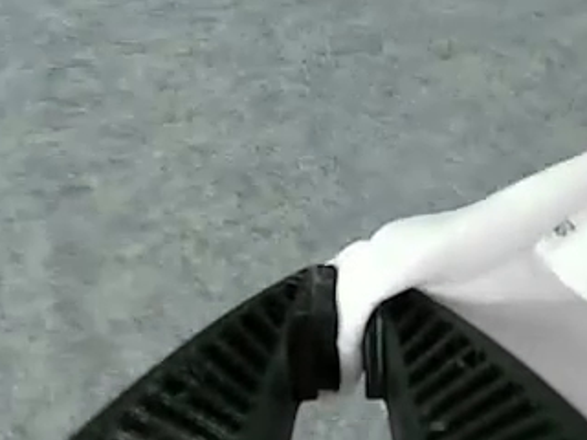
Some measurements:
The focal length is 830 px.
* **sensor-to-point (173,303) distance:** 36.0cm.
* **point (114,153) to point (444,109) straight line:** 15.8cm.
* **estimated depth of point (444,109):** 36.4cm.
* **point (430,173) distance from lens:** 35.1cm.
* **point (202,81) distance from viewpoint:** 41.2cm.
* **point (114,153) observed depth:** 40.6cm.
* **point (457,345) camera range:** 11.1cm.
